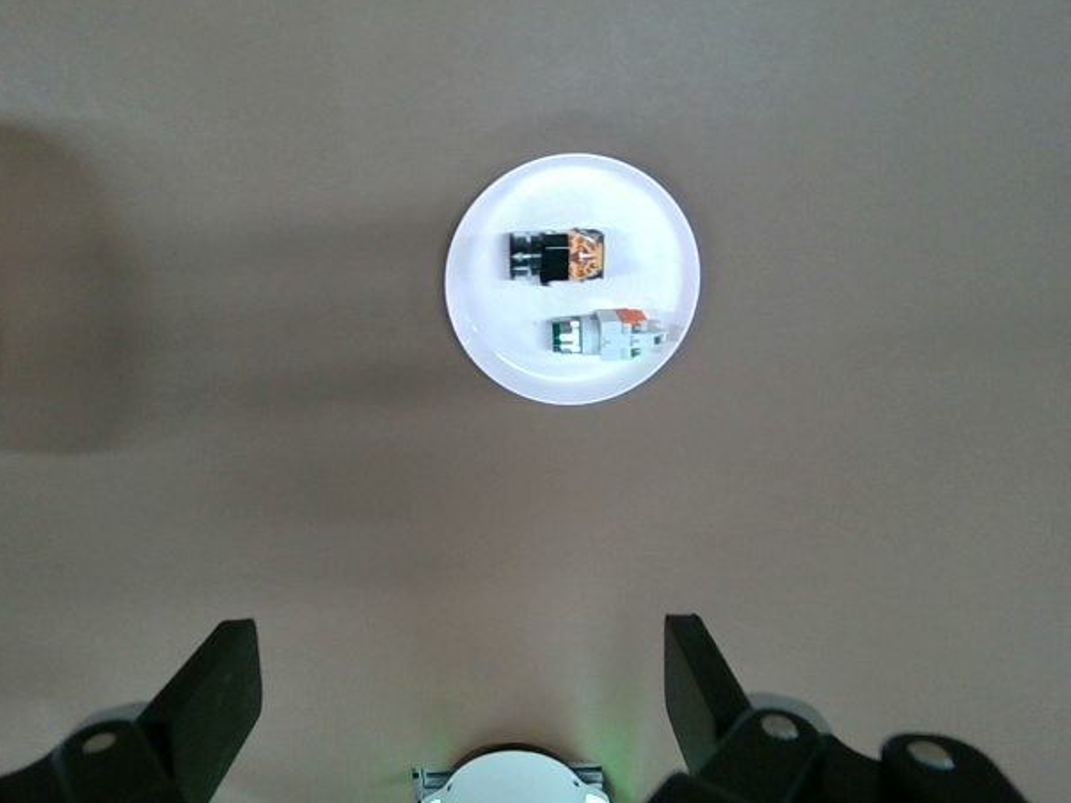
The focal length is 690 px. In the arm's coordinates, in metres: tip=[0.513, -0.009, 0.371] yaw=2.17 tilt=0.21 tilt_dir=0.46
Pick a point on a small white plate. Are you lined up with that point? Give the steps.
Small white plate: pixel (499, 315)
Going straight down, the gripper lands at: (501, 298)
Gap right in the image ≈ -0.001 m
Gap up in the image ≈ -0.014 m
Image right, in the arm's axes = (cos(yaw), sin(yaw)) = (cos(2.17), sin(2.17)) = (-0.564, 0.826)
Image up, in the arm's axes = (-sin(yaw), cos(yaw)) = (-0.826, -0.564)
Move = gap right · image right + gap up · image up = -0.001 · (-0.564, 0.826) + (-0.014) · (-0.826, -0.564) = (0.012, 0.007) m
Goal = tip + move = (0.513, -0.009) + (0.012, 0.007) = (0.525, -0.002) m
Length of the move = √(0.012² + 0.007²) = 0.014 m
Lined up (within 0.02 m)? 0.014 < 0.02, so yes
